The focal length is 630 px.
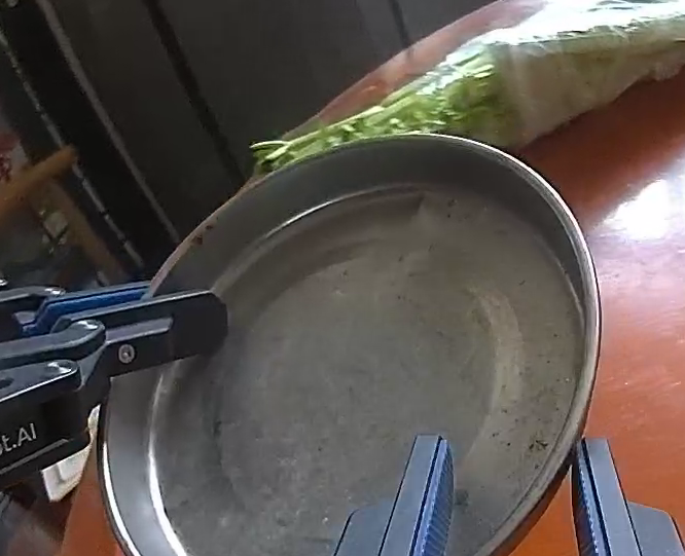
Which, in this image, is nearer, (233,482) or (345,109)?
(233,482)

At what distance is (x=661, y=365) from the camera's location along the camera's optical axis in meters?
0.248

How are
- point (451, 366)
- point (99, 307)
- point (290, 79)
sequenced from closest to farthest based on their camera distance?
point (451, 366) → point (99, 307) → point (290, 79)

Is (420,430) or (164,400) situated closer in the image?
(420,430)

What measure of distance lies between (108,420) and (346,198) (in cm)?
9.4

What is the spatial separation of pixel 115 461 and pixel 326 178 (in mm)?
101

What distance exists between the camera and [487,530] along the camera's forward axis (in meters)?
0.120

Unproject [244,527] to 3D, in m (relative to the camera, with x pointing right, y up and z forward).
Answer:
(-0.027, -0.062, 0.152)

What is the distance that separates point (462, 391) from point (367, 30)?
2.750 feet

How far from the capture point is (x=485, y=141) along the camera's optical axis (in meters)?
0.366

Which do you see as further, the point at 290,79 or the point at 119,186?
the point at 119,186

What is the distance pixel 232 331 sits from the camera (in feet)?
0.622

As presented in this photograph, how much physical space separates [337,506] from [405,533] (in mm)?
56

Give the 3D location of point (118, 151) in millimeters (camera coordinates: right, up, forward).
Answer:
(-621, 332, 1630)

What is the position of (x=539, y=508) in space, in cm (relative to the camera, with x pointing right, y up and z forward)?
(3.4, -4.2, 10.6)

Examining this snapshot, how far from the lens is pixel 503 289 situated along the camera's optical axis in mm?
152

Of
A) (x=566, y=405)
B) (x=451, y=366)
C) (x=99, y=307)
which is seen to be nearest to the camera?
(x=566, y=405)

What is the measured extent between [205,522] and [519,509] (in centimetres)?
8.8

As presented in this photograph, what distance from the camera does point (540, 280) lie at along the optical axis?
0.145 meters

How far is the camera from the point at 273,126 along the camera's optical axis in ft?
3.877

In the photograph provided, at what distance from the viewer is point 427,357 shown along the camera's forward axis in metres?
0.155

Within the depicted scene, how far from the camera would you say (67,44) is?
1427 mm

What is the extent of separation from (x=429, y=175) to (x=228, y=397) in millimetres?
84
